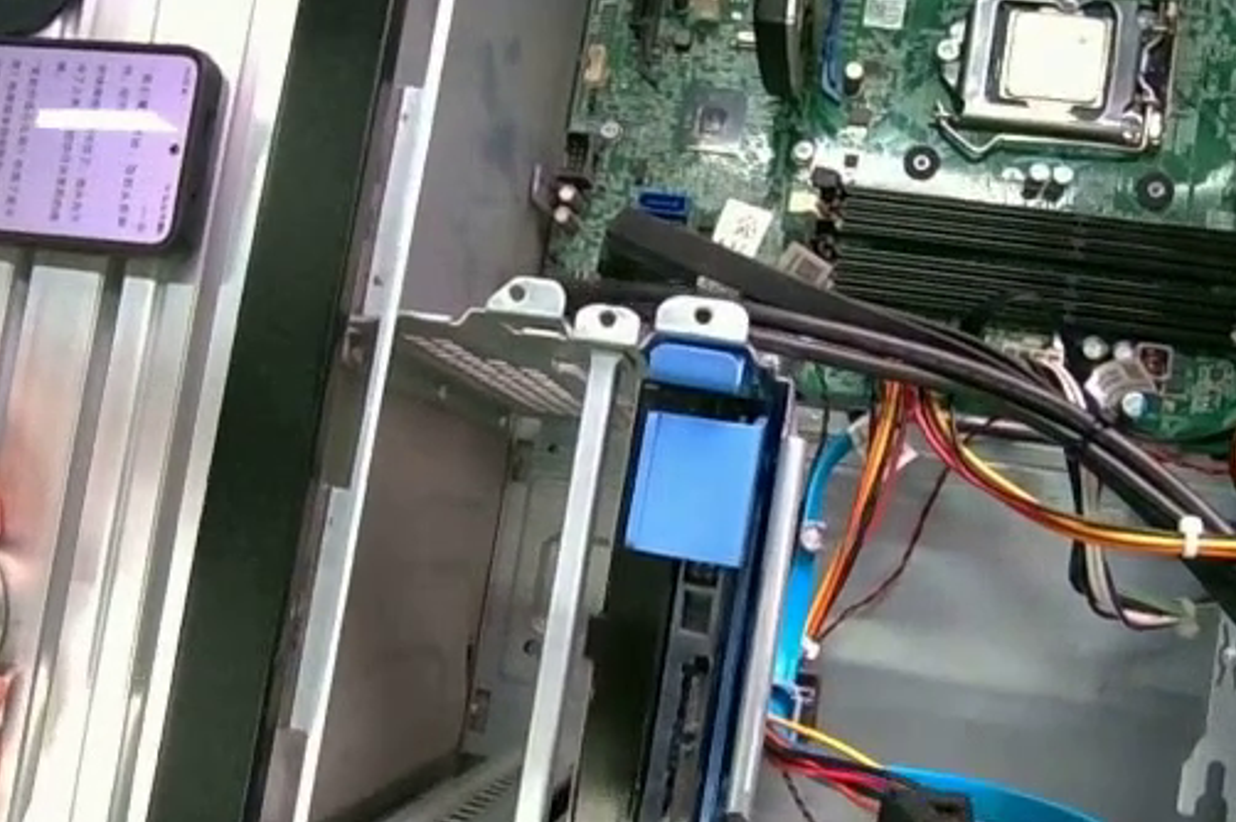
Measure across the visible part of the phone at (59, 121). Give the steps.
Real span ≈ 8.0 cm
Edge pixels: (53, 246), (63, 39)
Span in pixels = √((63 − 53)² + (246 − 39)²) = 207 px
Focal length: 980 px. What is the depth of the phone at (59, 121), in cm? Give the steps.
Depth = focal length × real span / span in pixels = 980 × 8.0 / 207 = 37.9 cm
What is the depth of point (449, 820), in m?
0.238
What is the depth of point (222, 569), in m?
0.172
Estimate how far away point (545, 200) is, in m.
0.325
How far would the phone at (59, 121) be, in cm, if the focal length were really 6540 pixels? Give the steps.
Depth = focal length × real span / span in pixels = 6540 × 8.0 / 207 = 252.8 cm
